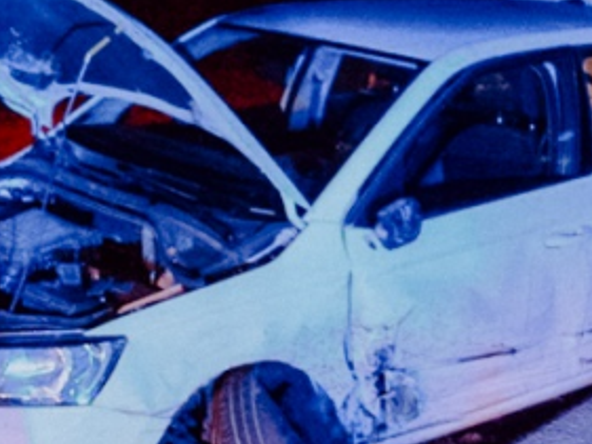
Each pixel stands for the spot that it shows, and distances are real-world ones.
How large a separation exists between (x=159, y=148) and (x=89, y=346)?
4.64 ft

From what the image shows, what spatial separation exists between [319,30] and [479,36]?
661 millimetres

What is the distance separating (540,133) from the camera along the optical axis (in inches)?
189

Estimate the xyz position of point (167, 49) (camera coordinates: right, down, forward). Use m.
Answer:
(-0.37, -0.50, 3.75)

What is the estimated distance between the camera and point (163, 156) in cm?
473

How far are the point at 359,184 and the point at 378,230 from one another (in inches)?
6.3

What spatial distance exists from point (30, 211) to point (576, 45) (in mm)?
2073

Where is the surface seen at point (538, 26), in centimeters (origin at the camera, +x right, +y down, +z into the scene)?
(89, -72, 487)

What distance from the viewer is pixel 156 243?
4204 millimetres

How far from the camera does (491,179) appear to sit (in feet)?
14.9

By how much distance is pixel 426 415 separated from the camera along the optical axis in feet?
14.3

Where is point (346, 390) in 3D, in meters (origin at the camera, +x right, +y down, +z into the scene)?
(0.16, 0.52, 4.06)

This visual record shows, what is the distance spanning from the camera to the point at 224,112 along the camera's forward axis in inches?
151

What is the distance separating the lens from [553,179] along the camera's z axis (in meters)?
4.64

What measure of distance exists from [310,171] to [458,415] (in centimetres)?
99

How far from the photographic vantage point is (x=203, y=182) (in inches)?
177

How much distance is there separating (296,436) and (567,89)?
169cm

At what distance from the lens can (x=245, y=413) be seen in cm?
386
